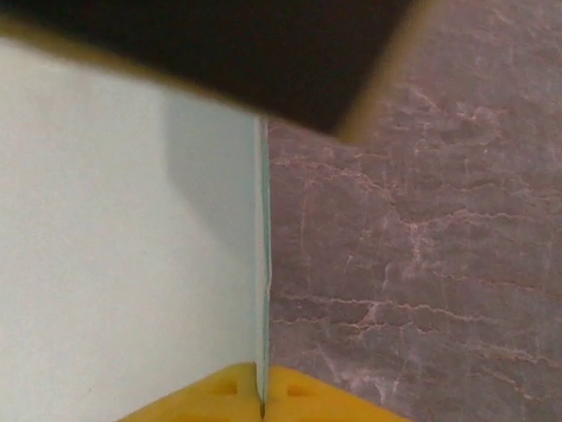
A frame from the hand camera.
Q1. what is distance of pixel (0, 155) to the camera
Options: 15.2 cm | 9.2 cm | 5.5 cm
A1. 15.2 cm

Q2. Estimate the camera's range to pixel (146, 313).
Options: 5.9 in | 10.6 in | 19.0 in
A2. 5.9 in

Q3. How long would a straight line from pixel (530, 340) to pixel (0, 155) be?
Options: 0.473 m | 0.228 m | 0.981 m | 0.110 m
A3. 0.228 m

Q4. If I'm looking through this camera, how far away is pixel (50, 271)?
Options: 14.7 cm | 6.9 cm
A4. 14.7 cm

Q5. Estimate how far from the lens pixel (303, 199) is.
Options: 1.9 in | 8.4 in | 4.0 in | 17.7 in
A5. 8.4 in

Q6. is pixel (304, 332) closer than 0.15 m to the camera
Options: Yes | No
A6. No

